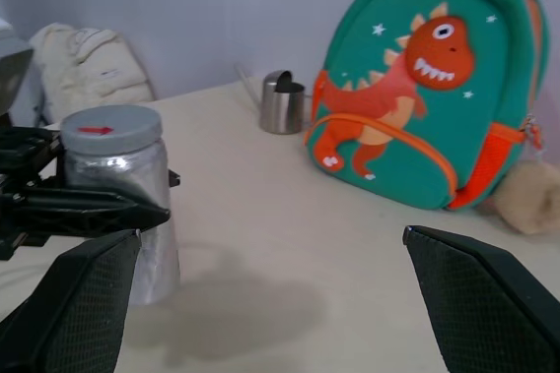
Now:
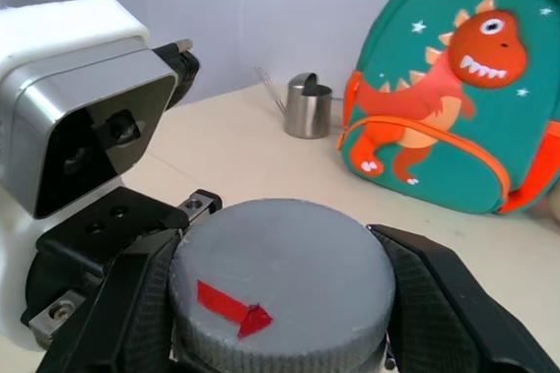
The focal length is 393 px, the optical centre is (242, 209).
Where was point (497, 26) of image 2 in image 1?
[447, 31]
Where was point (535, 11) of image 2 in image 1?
[482, 18]
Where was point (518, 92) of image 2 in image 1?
[464, 94]
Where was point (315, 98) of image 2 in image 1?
[288, 95]
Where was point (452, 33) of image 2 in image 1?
[408, 37]
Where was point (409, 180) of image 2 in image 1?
[367, 175]
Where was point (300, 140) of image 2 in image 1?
[273, 135]
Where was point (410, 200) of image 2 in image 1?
[368, 194]
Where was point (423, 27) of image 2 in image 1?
[382, 29]
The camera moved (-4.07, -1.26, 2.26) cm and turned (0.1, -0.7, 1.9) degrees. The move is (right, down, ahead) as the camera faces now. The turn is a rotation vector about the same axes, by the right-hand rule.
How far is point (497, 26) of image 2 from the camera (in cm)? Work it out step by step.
Match in image 1: (447, 31)
Lens distortion: small
Without the rotation = (447, 31) rotated by (-0.1, 0.7, -1.9) degrees = (447, 24)
Disparity in x = 447 − 497 = -50 px
Pixels from centre = 447 − 242 = 205 px
Depth = (focal length × move right − pixels from centre × move ahead) ÷ disparity = (393 × (-4.07) − 205 × 2.26) ÷ (-50) = (-1599.51 − 463.3) ÷ (-50) = -2062.81 ÷ (-50) = 41.3 cm
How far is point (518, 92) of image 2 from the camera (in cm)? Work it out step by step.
Match in image 1: (464, 94)
Lens distortion: small
Without the rotation = (464, 94) rotated by (-0.1, 0.7, -1.9) degrees = (466, 87)
Disparity in x = 466 − 518 = -52 px
Pixels from centre = 466 − 242 = 224 px
Depth = (focal length × move right − pixels from centre × move ahead) ÷ disparity = (393 × (-4.07) − 224 × 2.26) ÷ (-52) = (-1599.51 − 506.24) ÷ (-52) = -2105.75 ÷ (-52) = 40.5 cm
